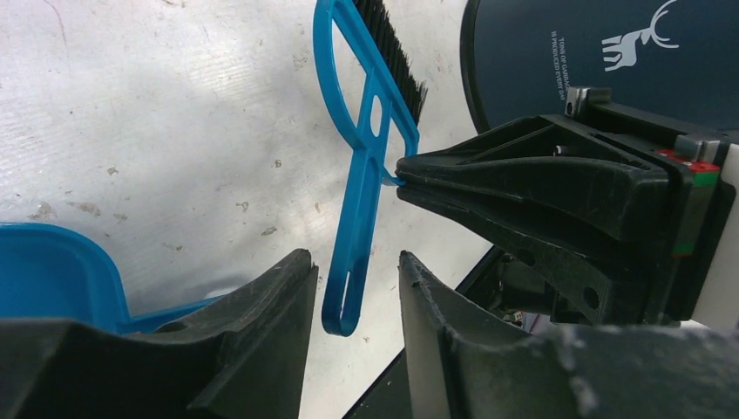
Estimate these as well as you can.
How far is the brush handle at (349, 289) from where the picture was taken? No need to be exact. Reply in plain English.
The distance from the camera to the brush handle at (349, 289) is 15 cm.
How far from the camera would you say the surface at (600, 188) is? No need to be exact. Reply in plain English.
From the lens, the surface at (600, 188) is about 12 cm away.
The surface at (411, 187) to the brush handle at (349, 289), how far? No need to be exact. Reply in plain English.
The surface at (411, 187) and the brush handle at (349, 289) are 8 cm apart.
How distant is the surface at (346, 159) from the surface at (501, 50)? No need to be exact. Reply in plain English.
A straight line from the surface at (501, 50) to the surface at (346, 159) would be 22 cm long.
